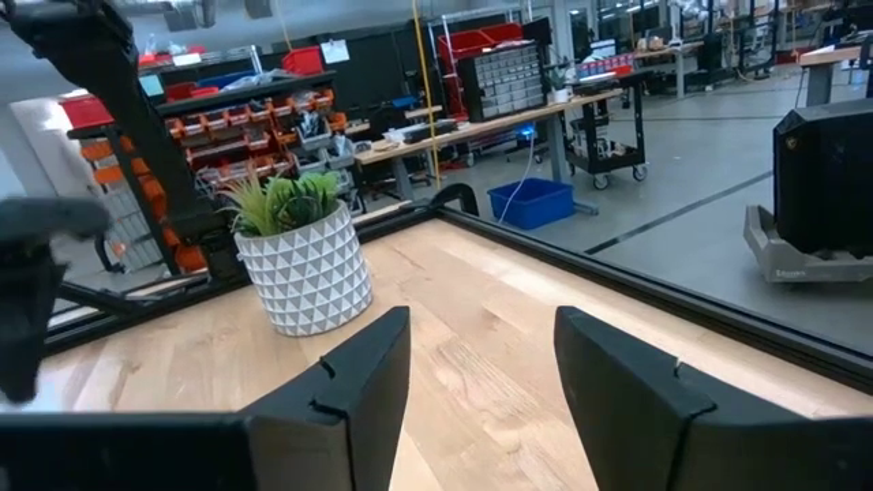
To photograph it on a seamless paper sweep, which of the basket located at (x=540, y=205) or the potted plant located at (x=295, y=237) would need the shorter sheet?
The potted plant.
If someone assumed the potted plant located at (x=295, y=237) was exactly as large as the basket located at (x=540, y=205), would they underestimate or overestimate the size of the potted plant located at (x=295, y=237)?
Overestimate.
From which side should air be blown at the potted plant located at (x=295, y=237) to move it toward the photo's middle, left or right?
Left.
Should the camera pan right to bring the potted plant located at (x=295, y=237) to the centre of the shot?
No.
